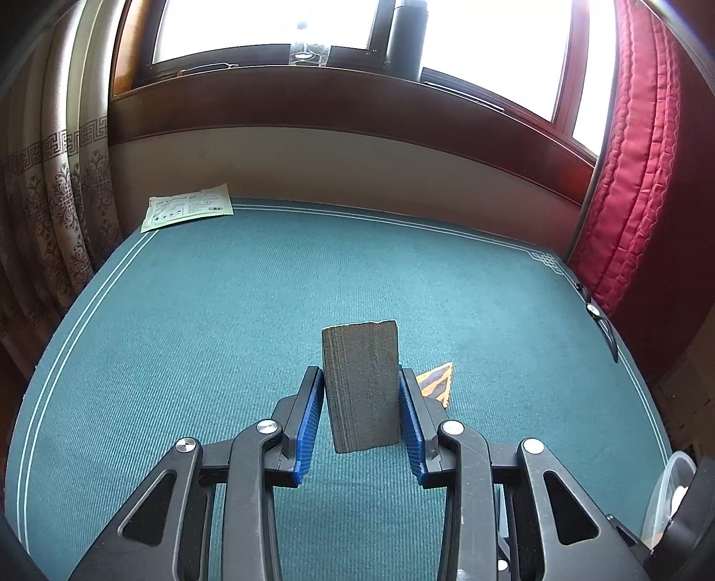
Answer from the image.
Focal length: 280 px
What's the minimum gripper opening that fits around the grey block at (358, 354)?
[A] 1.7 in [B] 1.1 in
[B]
